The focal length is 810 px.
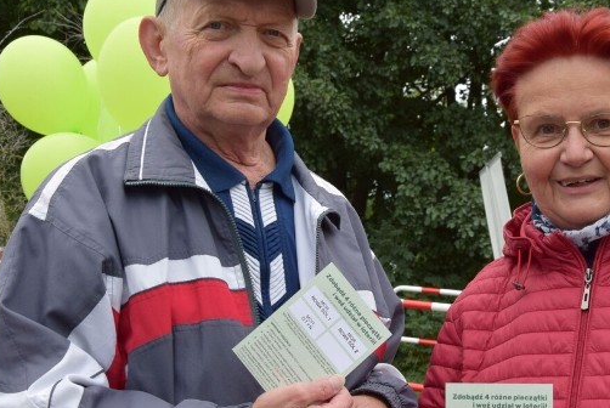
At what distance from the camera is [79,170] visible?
163 cm

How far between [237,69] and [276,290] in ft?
1.62

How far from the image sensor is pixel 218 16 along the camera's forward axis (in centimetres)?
180

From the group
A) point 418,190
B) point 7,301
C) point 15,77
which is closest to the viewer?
point 7,301

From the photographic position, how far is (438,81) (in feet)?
35.6

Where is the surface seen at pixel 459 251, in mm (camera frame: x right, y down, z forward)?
(2157, 667, 11128)

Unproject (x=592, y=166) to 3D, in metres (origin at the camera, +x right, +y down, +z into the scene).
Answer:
(0.58, -0.08, 1.60)

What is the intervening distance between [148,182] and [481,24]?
30.5 ft

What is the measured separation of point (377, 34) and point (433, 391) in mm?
9681

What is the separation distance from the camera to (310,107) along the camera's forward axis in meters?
10.2

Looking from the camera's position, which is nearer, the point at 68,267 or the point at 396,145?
the point at 68,267

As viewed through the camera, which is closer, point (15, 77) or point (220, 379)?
point (220, 379)

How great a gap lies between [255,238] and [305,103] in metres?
8.58

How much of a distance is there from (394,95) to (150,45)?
392 inches

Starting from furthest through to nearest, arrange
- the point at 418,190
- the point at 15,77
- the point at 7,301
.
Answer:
the point at 418,190 → the point at 15,77 → the point at 7,301

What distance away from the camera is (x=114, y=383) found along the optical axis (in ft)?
5.12

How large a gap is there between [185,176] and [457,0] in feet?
30.3

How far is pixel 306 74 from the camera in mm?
10275

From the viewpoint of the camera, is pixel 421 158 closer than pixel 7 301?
No

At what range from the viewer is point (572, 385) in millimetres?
1495

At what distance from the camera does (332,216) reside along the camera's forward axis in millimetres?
1899

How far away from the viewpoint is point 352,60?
10801 millimetres

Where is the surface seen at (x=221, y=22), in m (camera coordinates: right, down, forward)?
(-0.18, -0.40, 1.81)
